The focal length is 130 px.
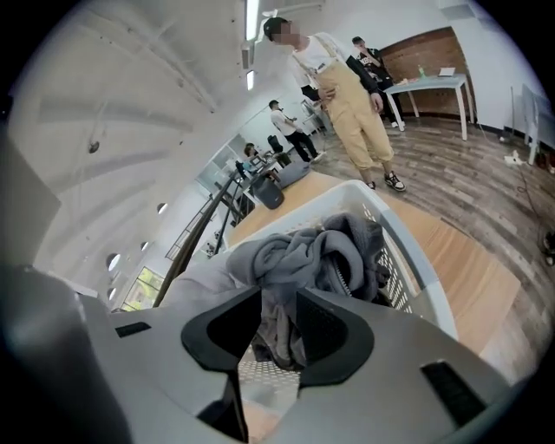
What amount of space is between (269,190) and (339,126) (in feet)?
2.403

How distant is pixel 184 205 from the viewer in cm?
555.4

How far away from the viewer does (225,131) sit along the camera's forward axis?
15.234ft

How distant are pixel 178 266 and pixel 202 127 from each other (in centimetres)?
603.2

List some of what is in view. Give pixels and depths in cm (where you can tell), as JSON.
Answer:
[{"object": "dark bin", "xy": [270, 193], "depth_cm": 69.7}, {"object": "dark grey garment", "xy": [304, 251]}]

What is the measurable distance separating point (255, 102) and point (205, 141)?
8.495 feet

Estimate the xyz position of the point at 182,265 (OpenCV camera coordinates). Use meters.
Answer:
(-0.529, 0.236, 0.606)

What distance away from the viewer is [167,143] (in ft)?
10.737

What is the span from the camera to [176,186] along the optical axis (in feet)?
16.395

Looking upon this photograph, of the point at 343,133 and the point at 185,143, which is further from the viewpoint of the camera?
the point at 185,143

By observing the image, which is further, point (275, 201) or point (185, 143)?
point (185, 143)

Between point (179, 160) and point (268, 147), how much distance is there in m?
3.930

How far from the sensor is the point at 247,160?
223.5cm

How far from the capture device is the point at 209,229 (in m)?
6.068

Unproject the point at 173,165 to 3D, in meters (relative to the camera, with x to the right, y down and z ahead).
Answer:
(-4.551, -2.482, 4.455)

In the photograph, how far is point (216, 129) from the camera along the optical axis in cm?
450.0

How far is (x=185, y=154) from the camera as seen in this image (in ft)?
14.816
